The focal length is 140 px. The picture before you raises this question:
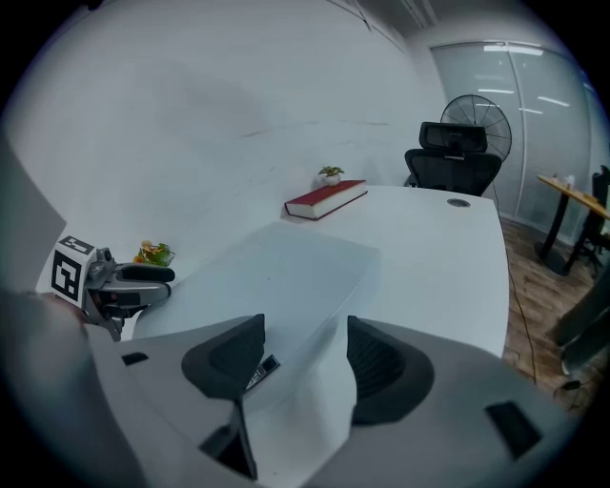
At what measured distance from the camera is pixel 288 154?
46.9 centimetres

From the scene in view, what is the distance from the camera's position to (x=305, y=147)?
0.493m

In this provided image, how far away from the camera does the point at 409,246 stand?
0.711ft

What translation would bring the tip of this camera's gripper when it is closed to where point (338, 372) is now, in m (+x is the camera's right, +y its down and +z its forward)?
(0.039, 0.069, 0.002)

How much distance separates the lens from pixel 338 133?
55.2 centimetres

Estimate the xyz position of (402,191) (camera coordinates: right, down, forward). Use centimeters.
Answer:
(34.6, -19.2, 43.8)

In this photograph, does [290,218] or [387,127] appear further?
[387,127]

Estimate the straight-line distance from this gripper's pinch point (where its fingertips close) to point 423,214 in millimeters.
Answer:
356

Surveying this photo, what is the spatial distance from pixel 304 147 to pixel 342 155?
21.4 cm

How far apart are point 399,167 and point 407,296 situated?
119.6cm

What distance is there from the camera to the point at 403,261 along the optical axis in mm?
194

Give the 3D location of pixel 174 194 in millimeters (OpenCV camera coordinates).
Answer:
(-374, -143, 315)

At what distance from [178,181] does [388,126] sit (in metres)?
1.190

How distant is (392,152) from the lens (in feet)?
2.702

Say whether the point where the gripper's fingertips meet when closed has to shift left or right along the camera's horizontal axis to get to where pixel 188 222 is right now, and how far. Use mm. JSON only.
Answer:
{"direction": "left", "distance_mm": 345}

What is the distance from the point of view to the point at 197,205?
1.189 feet

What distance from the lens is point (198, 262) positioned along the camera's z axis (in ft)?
1.333

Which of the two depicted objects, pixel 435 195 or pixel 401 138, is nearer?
pixel 435 195

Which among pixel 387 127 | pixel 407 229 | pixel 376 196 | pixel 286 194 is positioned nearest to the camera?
pixel 407 229

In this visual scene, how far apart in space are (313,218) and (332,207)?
0.070 m

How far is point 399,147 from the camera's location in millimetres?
868

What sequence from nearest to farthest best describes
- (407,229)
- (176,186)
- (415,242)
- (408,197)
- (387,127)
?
(415,242) < (407,229) < (176,186) < (408,197) < (387,127)

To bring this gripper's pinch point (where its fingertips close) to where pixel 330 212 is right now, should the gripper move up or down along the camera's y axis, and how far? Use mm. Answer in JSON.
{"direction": "up", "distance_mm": 153}

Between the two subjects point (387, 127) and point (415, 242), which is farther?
point (387, 127)

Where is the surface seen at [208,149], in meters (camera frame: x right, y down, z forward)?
(-0.286, -0.281, 0.328)

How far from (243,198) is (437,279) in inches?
20.22

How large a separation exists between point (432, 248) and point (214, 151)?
0.576 metres
